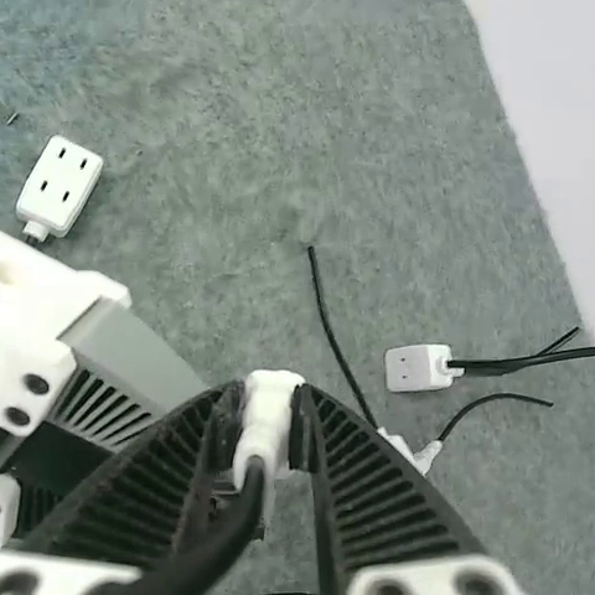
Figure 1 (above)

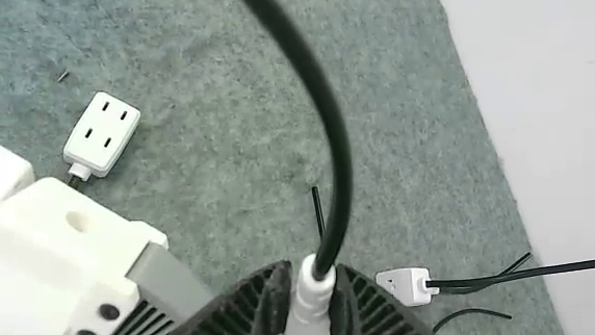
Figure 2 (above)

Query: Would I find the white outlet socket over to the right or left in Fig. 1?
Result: left
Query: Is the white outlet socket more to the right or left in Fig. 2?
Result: left
